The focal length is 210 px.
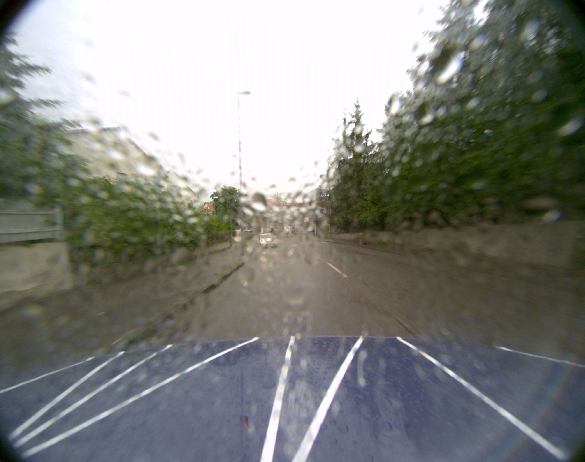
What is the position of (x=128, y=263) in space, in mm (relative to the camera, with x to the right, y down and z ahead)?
(-5702, 1046, 7101)

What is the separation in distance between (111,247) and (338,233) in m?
22.1

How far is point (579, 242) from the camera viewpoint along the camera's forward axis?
5.47 metres

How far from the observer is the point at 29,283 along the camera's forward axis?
4.35m

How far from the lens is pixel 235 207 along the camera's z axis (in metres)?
64.4

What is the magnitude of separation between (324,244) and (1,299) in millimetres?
18339

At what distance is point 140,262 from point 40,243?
10.0ft

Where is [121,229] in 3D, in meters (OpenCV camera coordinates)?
(-6.01, -0.14, 7.20)

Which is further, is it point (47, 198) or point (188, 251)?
point (188, 251)

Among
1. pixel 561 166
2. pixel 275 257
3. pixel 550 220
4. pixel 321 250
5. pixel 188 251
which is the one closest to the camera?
pixel 561 166

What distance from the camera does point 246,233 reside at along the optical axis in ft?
180

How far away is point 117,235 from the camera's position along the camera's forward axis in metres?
6.93

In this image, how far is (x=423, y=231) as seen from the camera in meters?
11.8

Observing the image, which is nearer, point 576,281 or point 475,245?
point 576,281

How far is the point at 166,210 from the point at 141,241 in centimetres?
196

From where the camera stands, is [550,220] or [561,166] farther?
[550,220]

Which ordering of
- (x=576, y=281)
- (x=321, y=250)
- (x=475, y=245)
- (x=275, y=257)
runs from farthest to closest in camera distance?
1. (x=321, y=250)
2. (x=275, y=257)
3. (x=475, y=245)
4. (x=576, y=281)

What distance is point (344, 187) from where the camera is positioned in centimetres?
2144

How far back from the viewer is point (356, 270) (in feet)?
26.2

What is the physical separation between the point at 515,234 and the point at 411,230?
6.08 metres

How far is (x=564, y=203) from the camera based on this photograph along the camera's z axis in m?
5.95

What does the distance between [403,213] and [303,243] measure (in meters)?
12.4

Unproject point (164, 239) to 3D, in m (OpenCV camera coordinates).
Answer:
(-5.37, 0.27, 8.53)
